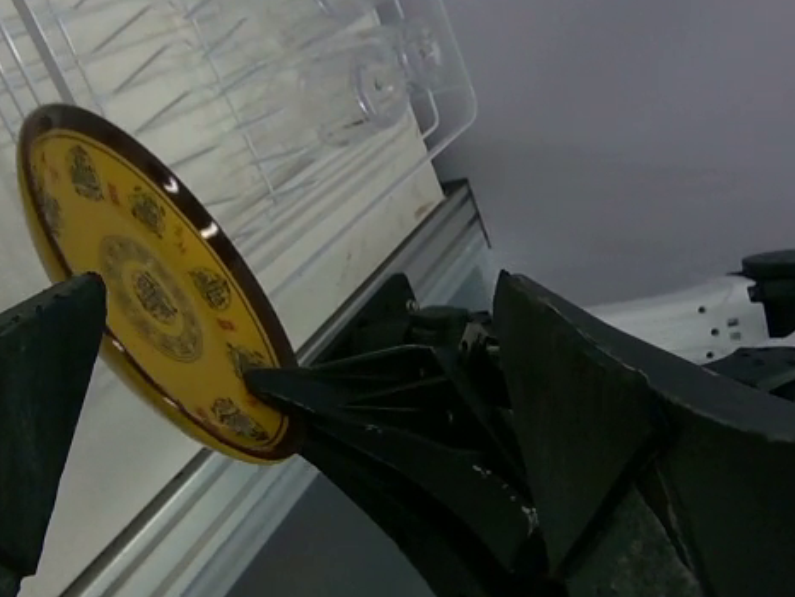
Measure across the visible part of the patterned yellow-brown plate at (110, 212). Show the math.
Physical size ≈ 14.3 cm
Opposite edges: (40, 110), (275, 459)
Size in the image = sqrt((275 - 40)^2 + (459 - 110)^2) = 421 px
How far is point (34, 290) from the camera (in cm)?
40.8
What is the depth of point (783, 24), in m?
0.59
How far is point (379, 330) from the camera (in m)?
0.60
